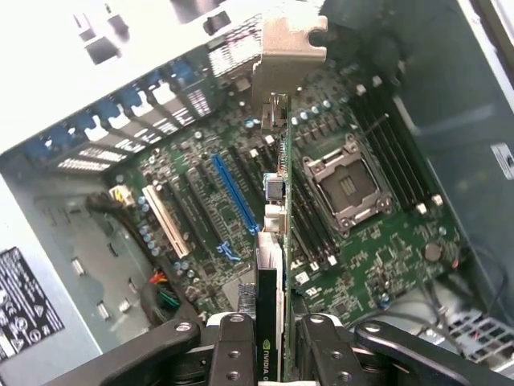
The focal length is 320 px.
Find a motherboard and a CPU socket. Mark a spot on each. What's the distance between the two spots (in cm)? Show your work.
Motherboard: at (375, 232), depth ≈ 36.1 cm
CPU socket: at (343, 177), depth ≈ 35.5 cm
Gap across the image ≈ 7.4 cm
Depth gap = 36.1 - 35.5 = 0.6 cm
Total distance = √(gap across the image² + depth gap²) = √(7.4² + 0.6²) = 7.4 cm
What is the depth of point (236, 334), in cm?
9.5
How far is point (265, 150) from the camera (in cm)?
34.6
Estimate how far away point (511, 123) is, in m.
0.227
